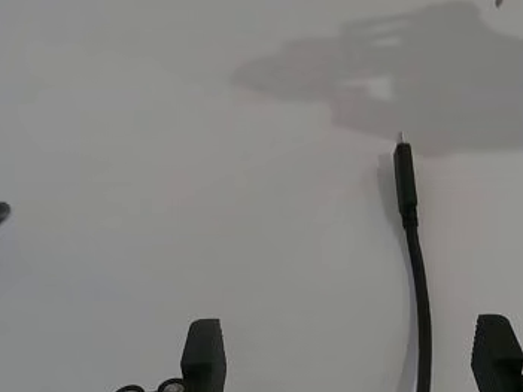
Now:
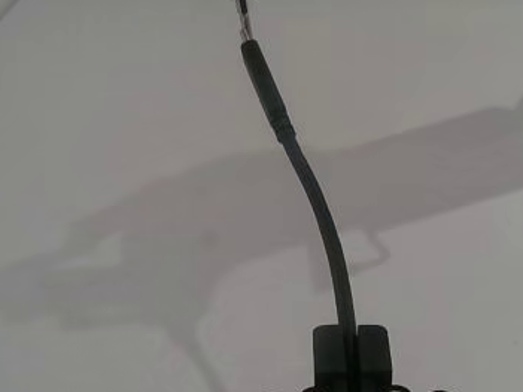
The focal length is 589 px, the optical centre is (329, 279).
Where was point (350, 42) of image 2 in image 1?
out of view
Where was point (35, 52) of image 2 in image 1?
out of view
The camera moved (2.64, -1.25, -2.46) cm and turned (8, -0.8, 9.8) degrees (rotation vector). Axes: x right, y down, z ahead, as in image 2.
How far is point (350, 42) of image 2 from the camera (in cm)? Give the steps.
Same point in image 1: out of view, so can't triangulate
Depth by eye ~ 42.6 cm
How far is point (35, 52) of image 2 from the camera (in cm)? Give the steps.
Same point in image 1: out of view, so can't triangulate
Depth by eye ~ 48.0 cm
